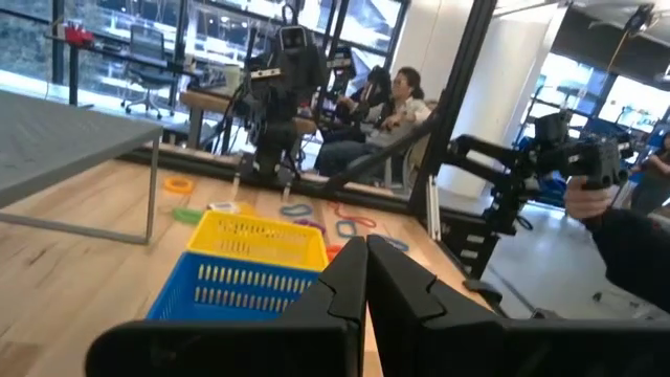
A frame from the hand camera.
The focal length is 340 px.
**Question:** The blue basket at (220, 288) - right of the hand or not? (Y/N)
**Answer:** N

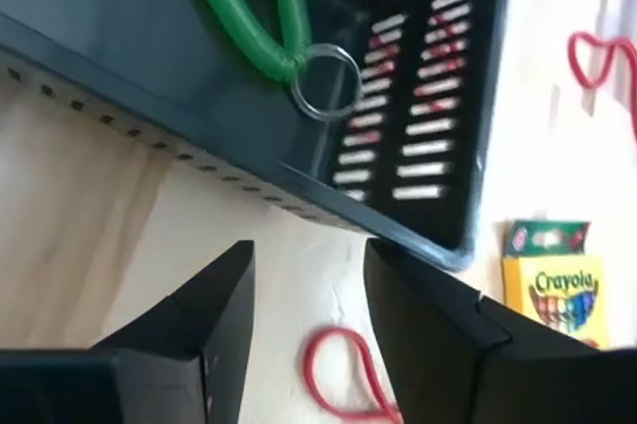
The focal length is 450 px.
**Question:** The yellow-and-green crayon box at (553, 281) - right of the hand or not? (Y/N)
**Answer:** Y

